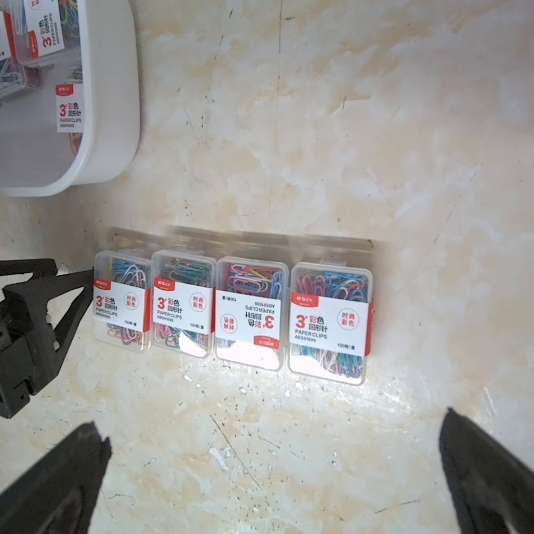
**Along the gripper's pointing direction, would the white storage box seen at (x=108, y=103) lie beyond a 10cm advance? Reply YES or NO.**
YES

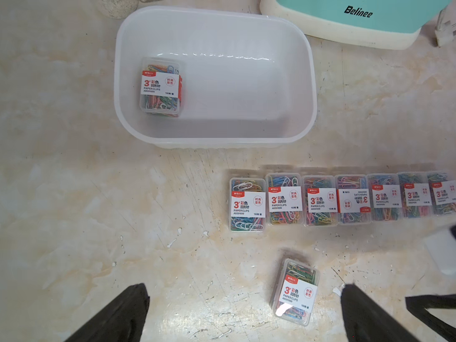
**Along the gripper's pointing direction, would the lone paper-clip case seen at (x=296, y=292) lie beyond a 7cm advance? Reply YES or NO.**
YES

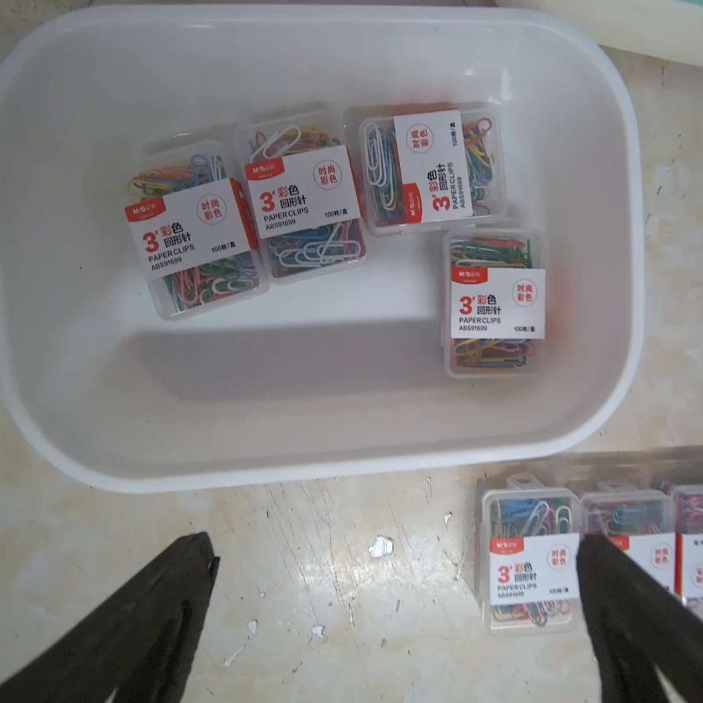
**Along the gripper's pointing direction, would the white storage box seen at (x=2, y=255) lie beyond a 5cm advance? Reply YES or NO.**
YES

